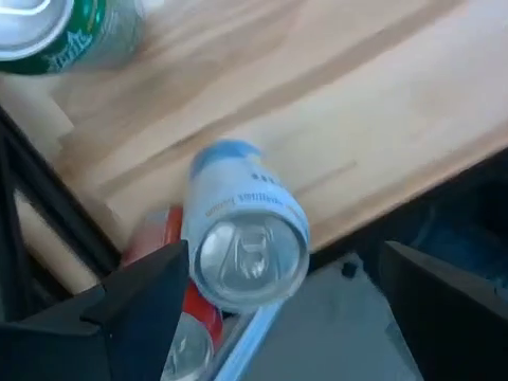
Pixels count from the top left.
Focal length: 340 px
Q: With the photo rotated by one half turn, is the silver-topped can at (245,220) to the right or left of the green can at (31,37)?
A: left
Q: Which is horizontally closer to the image's left edge, the green can at (31,37) or the silver-topped can at (245,220)?
A: the green can
